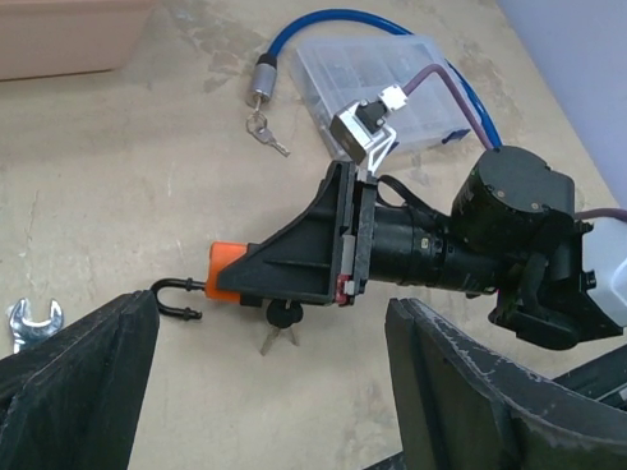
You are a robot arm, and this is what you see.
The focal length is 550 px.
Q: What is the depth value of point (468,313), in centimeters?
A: 55.8 centimeters
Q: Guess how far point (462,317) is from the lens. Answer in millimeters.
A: 554 millimeters
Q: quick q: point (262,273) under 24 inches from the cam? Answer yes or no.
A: yes
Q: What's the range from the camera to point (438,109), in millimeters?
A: 619 millimeters
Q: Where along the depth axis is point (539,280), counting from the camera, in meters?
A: 0.387 meters
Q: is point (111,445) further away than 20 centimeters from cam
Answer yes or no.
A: no
